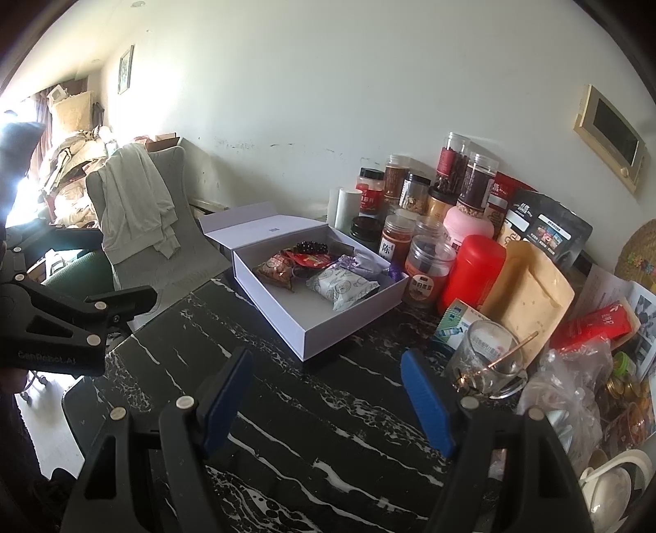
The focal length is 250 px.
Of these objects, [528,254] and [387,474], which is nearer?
[387,474]

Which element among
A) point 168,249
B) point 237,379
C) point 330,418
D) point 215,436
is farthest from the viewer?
point 168,249

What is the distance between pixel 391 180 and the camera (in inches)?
21.44

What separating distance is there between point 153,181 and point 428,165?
0.967 metres

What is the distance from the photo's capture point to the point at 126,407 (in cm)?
22.3

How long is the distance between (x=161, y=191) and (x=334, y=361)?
0.940 metres

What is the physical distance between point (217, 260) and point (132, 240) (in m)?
0.377

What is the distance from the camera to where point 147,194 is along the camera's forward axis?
74.4cm

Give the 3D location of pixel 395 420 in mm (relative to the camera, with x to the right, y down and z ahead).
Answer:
(86, 173, 276)

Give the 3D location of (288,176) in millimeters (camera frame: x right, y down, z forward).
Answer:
(-123, -341, 753)

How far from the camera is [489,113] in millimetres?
382

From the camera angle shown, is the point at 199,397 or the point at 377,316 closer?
the point at 199,397

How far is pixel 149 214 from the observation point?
2.508 ft

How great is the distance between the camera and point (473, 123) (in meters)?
0.416

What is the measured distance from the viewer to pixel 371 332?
395 mm

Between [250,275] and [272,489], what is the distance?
1.007ft

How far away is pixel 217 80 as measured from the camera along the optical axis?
674mm

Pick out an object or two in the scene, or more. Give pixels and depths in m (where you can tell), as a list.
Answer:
- black marbled table [319,442]: 0.247 m
- tan pouch [529,296]: 0.284 m
- brown snack packet [276,273]: 0.433 m
- spoon [509,352]: 0.243 m
- white patterned packet [342,288]: 0.401 m
- open white box [311,327]
